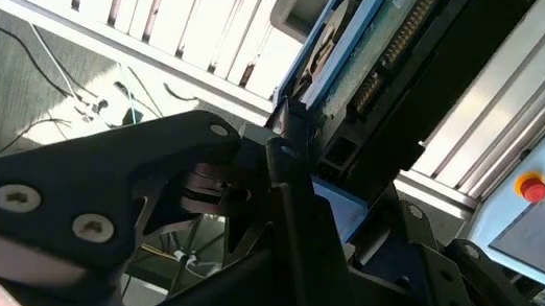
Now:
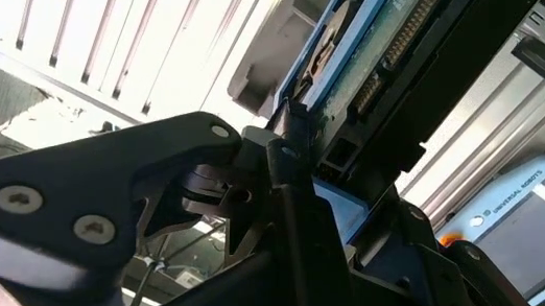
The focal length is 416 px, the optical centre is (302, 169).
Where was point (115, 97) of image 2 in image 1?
[145, 41]
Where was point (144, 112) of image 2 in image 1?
[178, 56]
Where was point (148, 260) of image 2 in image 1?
[179, 254]
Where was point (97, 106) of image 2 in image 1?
[126, 52]
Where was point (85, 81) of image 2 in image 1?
[111, 25]
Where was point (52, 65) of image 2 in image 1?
[75, 8]
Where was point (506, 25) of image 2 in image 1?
on the gripper
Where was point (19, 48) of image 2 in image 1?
out of view
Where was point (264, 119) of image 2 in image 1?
hidden
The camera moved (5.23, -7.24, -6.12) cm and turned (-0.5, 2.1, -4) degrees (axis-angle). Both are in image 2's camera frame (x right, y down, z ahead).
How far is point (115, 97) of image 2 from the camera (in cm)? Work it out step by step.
Match in image 1: (145, 41)
Lens distortion: small
With the camera's turn undone = (145, 41) rotated by (0.5, -2.1, 4) degrees = (137, 24)
Parallax in y = 24 - 97 = -73 px
Pixels from centre = 24 - 169 = -145 px
Depth = (focal length * move down - pixels from centre * move ahead) / parallax = (416 * (-7.24) - (-145) * (-6.12)) / (-73) = (-3011.84 - 887.4) / (-73) = -3899.24 / (-73) = 53.4 cm
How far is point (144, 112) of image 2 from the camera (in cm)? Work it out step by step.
Match in image 1: (178, 56)
Lens distortion: small
With the camera's turn undone = (178, 56) rotated by (0.5, -2.1, 4) degrees = (169, 42)
Parallax in y = 42 - 112 = -70 px
Pixels from centre = 42 - 169 = -127 px
Depth = (focal length * move down - pixels from centre * move ahead) / parallax = (416 * (-7.24) - (-127) * (-6.12)) / (-70) = (-3011.84 - 777.24) / (-70) = -3789.08 / (-70) = 54.1 cm
